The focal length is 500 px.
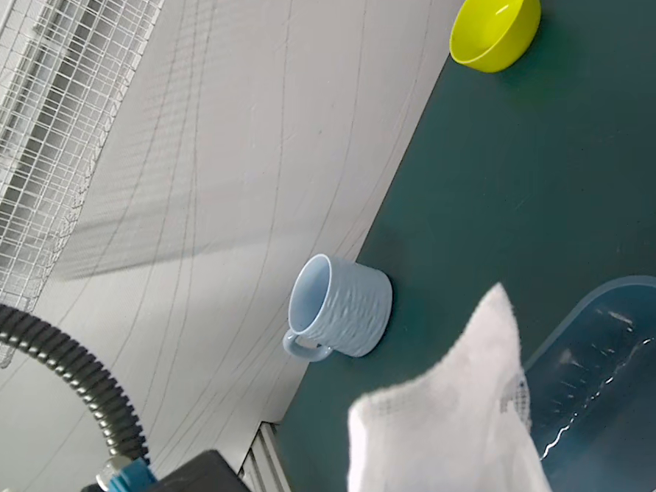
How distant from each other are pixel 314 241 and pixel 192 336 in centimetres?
19.5

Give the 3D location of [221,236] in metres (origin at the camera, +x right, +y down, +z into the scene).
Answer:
(-0.126, -0.012, 0.660)

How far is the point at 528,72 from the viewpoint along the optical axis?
1.678ft

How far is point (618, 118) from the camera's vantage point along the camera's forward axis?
39.0 cm

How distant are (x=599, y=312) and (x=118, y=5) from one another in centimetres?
52.3

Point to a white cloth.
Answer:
(429, 429)

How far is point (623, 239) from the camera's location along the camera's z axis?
1.142ft

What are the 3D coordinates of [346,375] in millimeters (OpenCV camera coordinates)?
(28, 147, 606)

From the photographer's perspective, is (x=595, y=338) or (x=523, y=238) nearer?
(x=595, y=338)

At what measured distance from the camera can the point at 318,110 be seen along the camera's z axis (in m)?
0.654

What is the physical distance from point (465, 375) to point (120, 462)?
116 millimetres

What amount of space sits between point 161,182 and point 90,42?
149 mm

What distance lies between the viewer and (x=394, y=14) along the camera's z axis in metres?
0.650

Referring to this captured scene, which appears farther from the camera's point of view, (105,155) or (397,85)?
(397,85)

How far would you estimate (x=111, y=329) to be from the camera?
651 mm

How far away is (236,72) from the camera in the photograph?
61.5cm

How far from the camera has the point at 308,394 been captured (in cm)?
66.6

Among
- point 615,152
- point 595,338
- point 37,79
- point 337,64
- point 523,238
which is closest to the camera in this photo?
point 595,338
